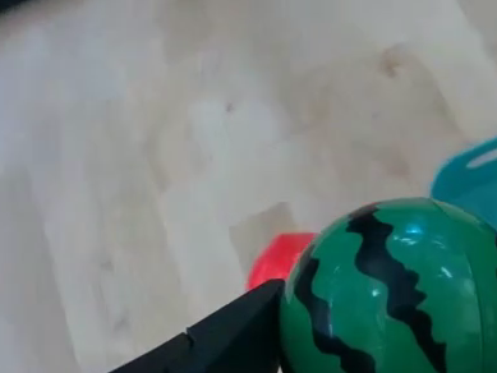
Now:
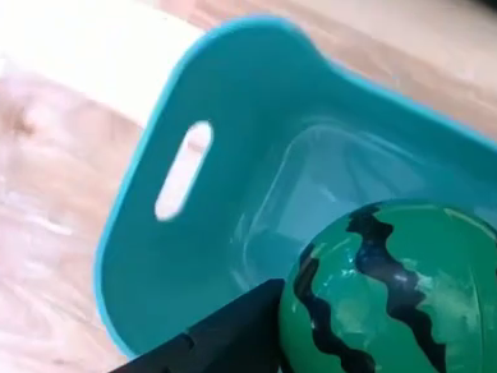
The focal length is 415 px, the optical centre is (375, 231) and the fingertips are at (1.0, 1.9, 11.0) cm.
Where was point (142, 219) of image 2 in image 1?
[458, 167]
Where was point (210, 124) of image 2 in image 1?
out of view
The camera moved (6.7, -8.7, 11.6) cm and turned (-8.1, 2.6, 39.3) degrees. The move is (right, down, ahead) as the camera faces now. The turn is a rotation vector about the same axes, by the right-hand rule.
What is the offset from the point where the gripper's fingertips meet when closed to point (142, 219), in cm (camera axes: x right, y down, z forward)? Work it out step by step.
In image 1: (458, 167)
Lens distortion: small
With the camera's turn undone = (458, 167) rotated by (8.1, -2.6, -39.3) degrees = (362, 76)
Parallax in x = 362 - 142 = 220 px
Pixels from centre = 362 - 375 = -13 px
Depth = (focal length · move right - pixels from centre · move ahead) / parallax = (415 · 6.7 - (-13) · 11.6) / 220 = (2780.5 - (-150.8)) / 220 = 2931.3 / 220 = 13.3 cm
Right of the camera = (x - centre x) · depth / focal length = (142 - 375) · 13.3 / 415 = -7.5 cm
Down from the camera = (y - centre y) · depth / focal length = (219 - 231) · 13.3 / 415 = -0.4 cm
Offset = (right, down, depth) - fingertips = (-7.5, -0.4, 13.3) - (1.0, 1.9, 11.0) = (-8.5, -2.3, 2.3) cm
Is that point where the fingertips would close? no
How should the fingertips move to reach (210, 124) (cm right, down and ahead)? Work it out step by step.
In image 1: out of view, so can't triangulate
Depth ≈ 13.0 cm
Right of the camera = (x - centre x) · depth / focal length = (210 - 375) · 13.0 / 415 = -5.2 cm
Down from the camera = (y - centre y) · depth / focal length = (124 - 231) · 13.0 / 415 = -3.4 cm
Offset = (right, down, depth) - fingertips = (-5.2, -3.4, 13.0) - (1.0, 1.9, 11.0) = (-6.2, -5.3, 2.0) cm
Is that point where the fingertips would close? no
